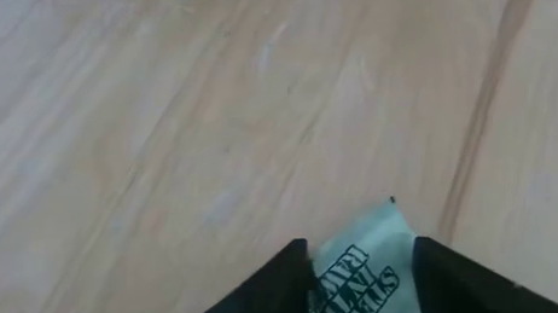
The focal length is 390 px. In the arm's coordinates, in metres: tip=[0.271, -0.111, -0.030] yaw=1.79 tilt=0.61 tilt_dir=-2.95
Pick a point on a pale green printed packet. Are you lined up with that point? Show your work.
Pale green printed packet: at (358, 309)
Spot straight below the gripper: (358, 251)
Offset right in the picture ≈ -0.002 m
Offset up in the picture ≈ -0.015 m
Picture right, in the arm's axes = (cos(yaw), sin(yaw)) = (cos(1.79), sin(1.79)) = (-0.217, 0.976)
Picture up, in the arm's axes = (-sin(yaw), cos(yaw)) = (-0.976, -0.217)
Move = offset right × picture right + offset up × picture up = -0.002 × (-0.217, 0.976) + (-0.015) × (-0.976, -0.217) = (0.015, 0.001) m
Goal = tip + move = (0.271, -0.111) + (0.015, 0.001) = (0.286, -0.110) m
Length of the move = √(0.015² + 0.001²) = 0.015 m
Lined up (within 0.02 m)? 0.015 < 0.02, so yes
